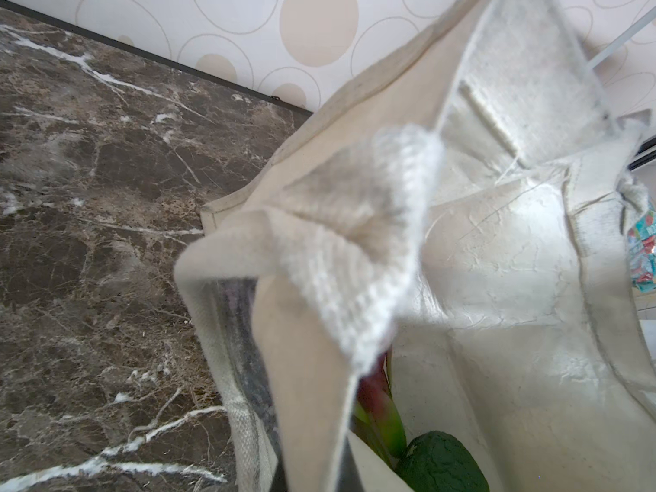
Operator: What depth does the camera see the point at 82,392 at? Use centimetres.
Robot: 20.1 centimetres
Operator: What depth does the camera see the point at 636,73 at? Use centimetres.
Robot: 51.7 centimetres
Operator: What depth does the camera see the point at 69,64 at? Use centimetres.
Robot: 29.7 centimetres
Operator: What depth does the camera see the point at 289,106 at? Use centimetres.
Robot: 43.9 centimetres
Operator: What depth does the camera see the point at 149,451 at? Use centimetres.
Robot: 20.7 centimetres
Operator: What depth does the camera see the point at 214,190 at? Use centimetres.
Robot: 32.1 centimetres
